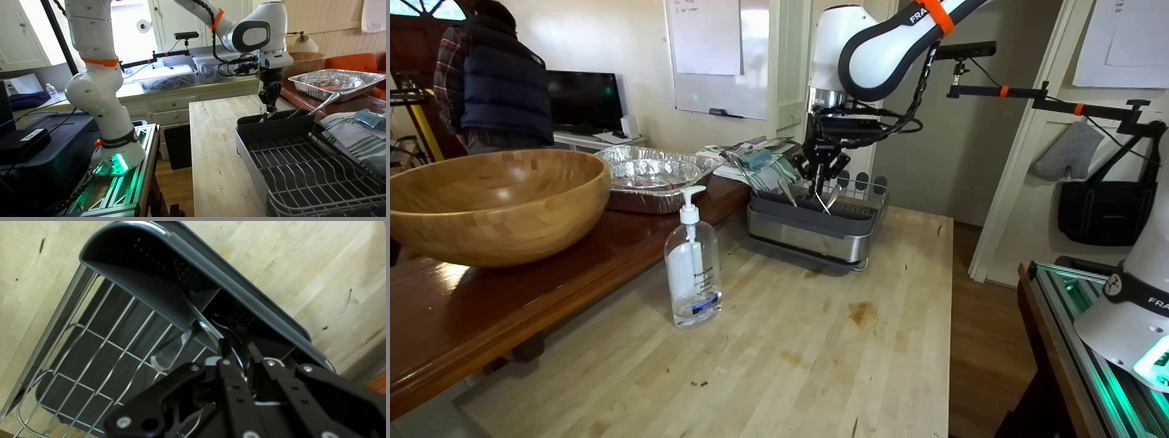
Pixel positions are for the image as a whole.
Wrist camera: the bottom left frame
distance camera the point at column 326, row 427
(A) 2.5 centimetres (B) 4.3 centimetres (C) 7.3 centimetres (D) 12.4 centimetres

C

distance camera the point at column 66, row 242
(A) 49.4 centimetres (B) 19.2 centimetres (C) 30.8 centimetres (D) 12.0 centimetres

C

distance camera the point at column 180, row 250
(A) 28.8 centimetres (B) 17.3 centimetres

B

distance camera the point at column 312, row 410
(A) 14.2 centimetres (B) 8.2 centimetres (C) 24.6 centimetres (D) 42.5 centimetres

B

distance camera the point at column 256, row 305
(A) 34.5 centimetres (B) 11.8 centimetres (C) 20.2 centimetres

C

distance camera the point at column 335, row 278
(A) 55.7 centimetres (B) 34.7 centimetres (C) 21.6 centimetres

B

